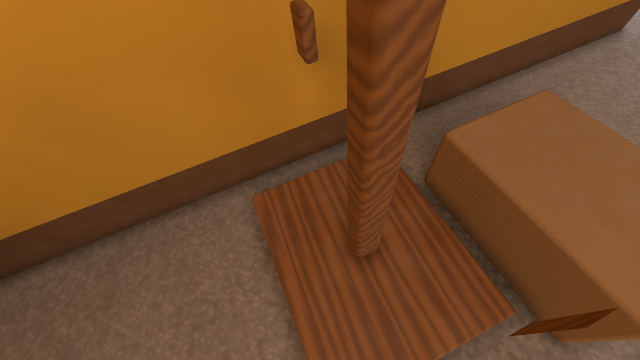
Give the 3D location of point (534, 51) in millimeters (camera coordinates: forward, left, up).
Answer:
(799, -657, 393)

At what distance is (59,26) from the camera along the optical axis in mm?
331

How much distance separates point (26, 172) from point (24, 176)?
1.1 centimetres

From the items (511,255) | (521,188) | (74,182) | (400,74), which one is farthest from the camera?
(74,182)

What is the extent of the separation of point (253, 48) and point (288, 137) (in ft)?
0.762

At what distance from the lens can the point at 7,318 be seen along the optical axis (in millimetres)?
557

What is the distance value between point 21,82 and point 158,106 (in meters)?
0.160

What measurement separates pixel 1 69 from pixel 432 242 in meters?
0.719

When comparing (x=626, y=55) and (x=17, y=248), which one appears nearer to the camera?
(x=17, y=248)

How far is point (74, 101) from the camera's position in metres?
0.399

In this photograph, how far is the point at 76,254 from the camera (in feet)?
2.056

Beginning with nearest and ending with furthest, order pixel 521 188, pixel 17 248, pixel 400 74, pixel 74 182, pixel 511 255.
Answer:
pixel 400 74 → pixel 521 188 → pixel 511 255 → pixel 74 182 → pixel 17 248

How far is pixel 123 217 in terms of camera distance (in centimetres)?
61.8

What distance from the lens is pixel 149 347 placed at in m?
0.503

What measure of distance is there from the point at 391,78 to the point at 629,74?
1.113 metres

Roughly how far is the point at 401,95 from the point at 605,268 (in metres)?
0.393

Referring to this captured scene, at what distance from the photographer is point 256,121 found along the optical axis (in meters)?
0.568

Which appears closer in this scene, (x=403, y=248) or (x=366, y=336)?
(x=366, y=336)

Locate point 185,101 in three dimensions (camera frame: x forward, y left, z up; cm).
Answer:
(47.0, 24.2, 14.1)

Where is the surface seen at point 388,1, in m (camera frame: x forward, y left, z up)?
(0.141, -0.037, 0.096)

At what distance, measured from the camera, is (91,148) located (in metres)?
0.464

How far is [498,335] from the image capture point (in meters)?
0.464

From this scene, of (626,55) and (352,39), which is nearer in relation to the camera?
(352,39)
